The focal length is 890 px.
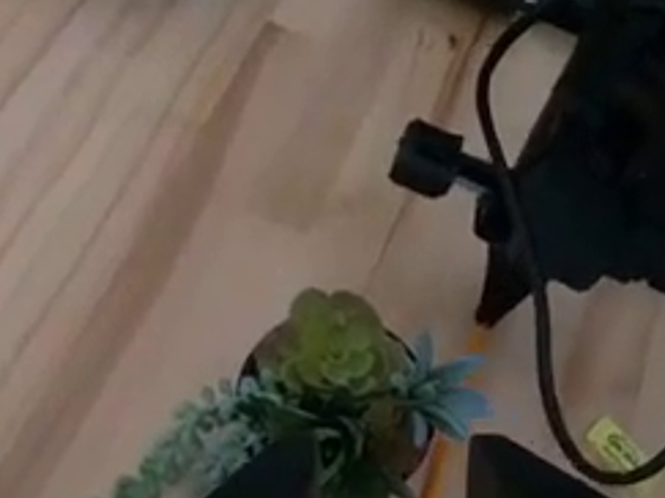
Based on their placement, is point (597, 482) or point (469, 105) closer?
point (597, 482)

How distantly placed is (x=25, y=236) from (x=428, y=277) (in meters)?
0.247

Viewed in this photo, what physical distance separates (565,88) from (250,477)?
0.392 metres

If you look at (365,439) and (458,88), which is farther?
(458,88)

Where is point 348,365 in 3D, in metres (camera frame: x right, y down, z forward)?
(0.008, 0.058, 0.436)

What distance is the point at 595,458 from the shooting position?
1.728ft

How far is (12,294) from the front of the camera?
0.504m

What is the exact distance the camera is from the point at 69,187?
0.547 metres

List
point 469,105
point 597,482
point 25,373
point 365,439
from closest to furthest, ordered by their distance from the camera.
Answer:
point 365,439
point 25,373
point 597,482
point 469,105

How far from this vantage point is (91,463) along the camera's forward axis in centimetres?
46.4

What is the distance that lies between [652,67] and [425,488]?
0.828 feet

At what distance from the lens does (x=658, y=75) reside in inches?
15.36

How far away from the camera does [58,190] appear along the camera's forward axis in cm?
54.4

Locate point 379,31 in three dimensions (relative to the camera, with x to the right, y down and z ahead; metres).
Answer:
(0.034, -0.158, 0.668)

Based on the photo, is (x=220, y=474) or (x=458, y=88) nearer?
(x=220, y=474)

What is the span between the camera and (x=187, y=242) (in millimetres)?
545

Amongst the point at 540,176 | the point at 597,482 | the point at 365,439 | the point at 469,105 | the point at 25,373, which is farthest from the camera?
the point at 469,105

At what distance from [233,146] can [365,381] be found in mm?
219

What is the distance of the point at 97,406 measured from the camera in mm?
481

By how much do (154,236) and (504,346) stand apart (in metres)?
0.227

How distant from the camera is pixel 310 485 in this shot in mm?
90

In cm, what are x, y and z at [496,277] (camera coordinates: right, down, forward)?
(9.7, 1.8, 52.8)

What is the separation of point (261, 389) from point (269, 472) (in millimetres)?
352
